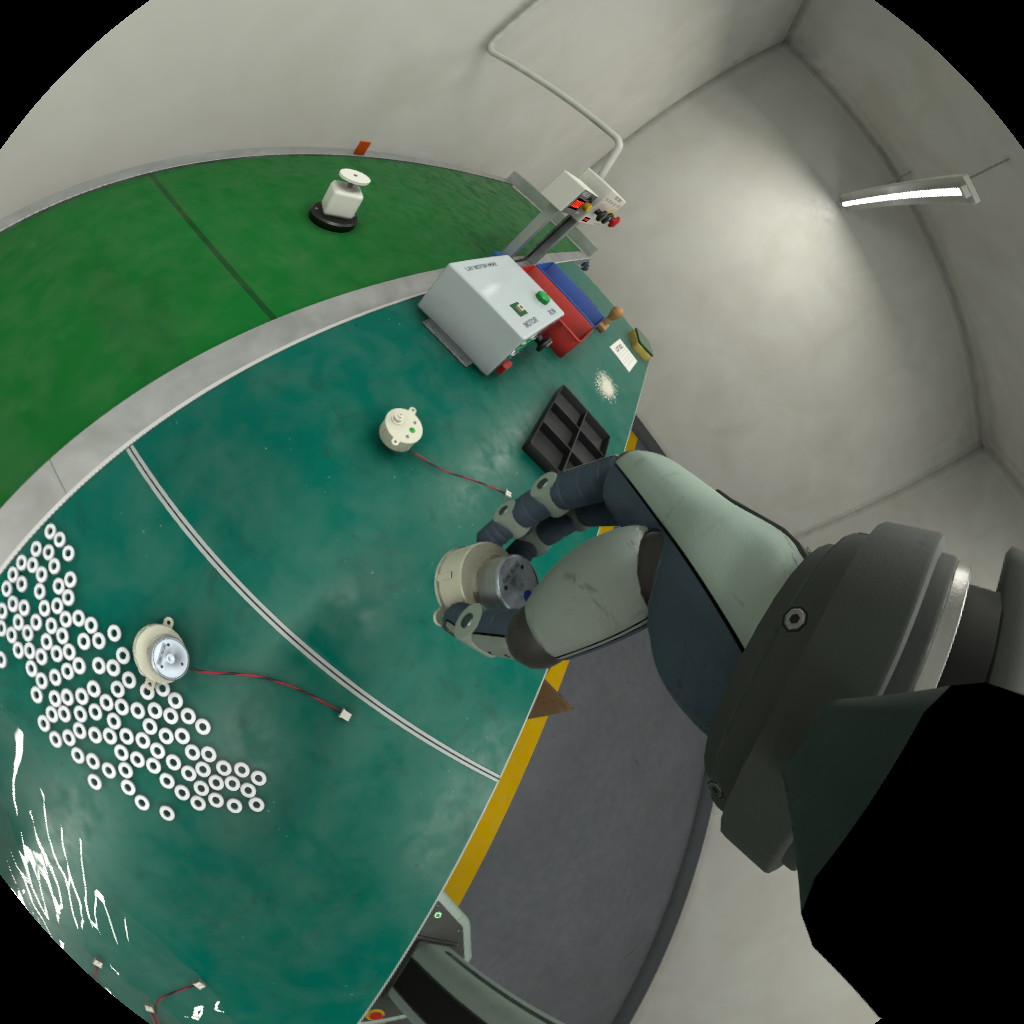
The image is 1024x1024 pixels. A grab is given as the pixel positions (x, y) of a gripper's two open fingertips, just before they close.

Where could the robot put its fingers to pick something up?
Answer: [[362, 417], [426, 455]]

